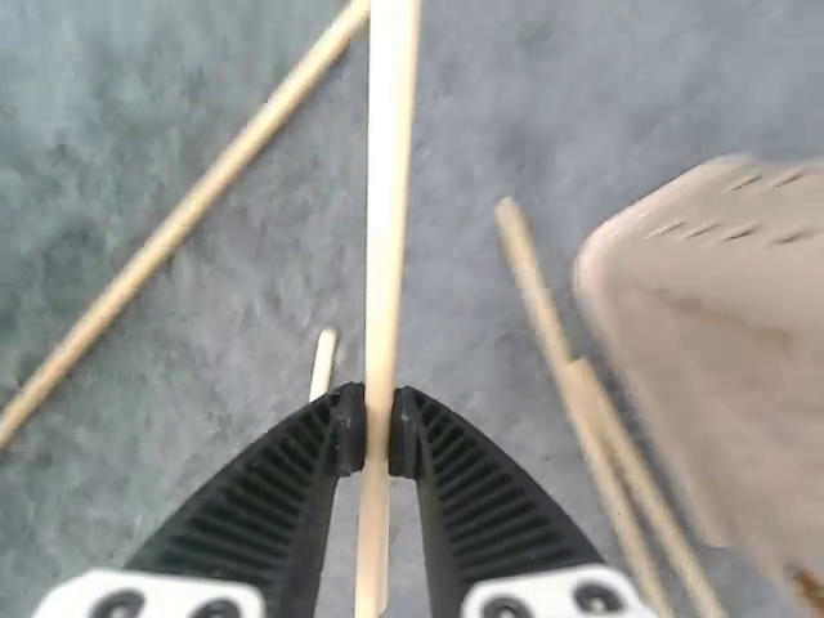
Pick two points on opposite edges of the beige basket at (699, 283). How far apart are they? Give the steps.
True span ≈ 14.1 cm
Edges: (699, 166), (699, 529)
Span in the image = 529 - 166 = 363 px
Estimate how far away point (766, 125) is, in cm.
19.6
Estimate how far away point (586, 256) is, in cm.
19.9
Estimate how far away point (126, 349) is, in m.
0.188
